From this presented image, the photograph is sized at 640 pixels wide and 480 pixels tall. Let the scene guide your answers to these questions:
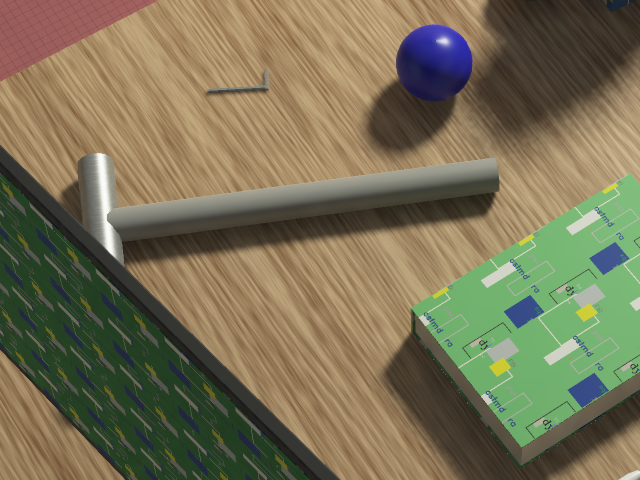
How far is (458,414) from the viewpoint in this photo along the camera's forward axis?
1675mm

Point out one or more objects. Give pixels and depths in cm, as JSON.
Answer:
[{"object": "hammer", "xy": [266, 200], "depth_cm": 173.8}, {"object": "hex key", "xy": [245, 88], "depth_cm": 181.3}]

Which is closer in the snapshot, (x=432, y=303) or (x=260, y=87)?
(x=432, y=303)

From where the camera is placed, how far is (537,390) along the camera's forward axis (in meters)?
1.642

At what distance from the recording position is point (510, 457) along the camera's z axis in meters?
1.657

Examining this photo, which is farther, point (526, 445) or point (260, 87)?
point (260, 87)

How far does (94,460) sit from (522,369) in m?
0.301

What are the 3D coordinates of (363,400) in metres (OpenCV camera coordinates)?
(0.030, 0.112, 1.683)

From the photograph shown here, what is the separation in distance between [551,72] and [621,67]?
5.3cm

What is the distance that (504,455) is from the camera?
1.658 m

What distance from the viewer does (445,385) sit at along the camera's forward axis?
1.686 meters

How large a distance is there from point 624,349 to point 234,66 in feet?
1.256

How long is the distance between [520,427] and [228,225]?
0.269m

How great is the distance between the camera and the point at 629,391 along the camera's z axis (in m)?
1.668

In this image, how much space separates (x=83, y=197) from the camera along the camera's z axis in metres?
1.750

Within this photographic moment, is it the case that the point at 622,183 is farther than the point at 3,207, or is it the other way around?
the point at 622,183

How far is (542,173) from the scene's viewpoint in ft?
5.803

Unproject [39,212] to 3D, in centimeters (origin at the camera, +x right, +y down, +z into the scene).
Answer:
(-14.6, -1.4, 125.7)
